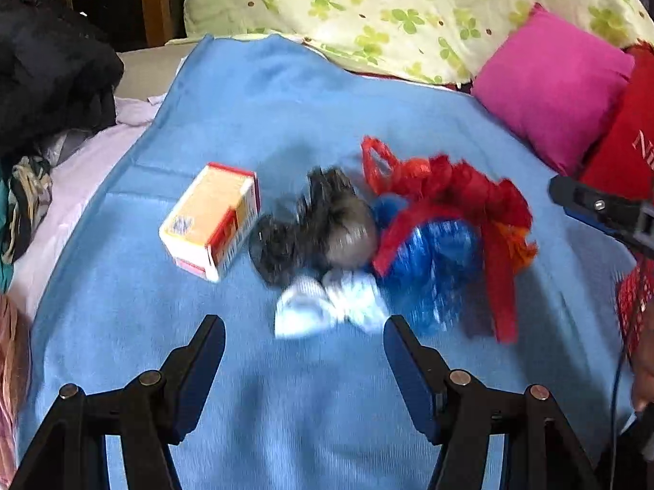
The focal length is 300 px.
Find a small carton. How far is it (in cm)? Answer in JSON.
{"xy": [208, 223], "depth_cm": 20.0}
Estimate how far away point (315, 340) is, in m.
0.197
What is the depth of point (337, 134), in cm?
37.9
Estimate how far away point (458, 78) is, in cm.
68.7
